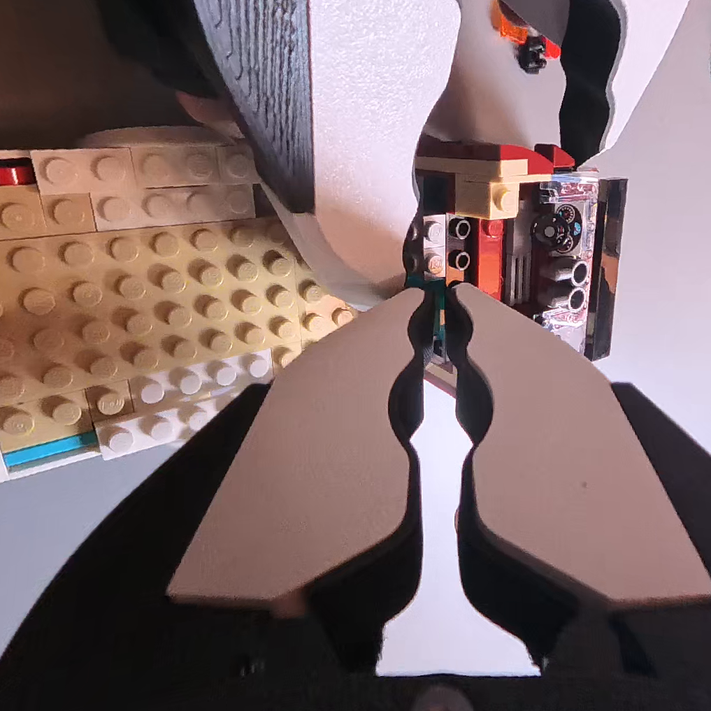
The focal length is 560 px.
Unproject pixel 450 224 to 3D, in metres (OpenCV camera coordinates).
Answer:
(0.025, -0.033, 0.135)

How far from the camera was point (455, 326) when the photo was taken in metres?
0.115

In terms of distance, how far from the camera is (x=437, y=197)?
0.446 feet

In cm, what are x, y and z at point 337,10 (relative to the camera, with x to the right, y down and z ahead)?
(-0.1, -4.4, 7.0)

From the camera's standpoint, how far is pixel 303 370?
0.332 feet

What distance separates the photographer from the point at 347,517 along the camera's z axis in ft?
0.245

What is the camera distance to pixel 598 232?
149mm

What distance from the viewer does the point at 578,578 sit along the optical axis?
0.063 metres

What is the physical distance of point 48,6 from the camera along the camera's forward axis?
122mm

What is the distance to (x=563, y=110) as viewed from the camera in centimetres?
13.8

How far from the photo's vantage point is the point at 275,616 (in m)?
0.066
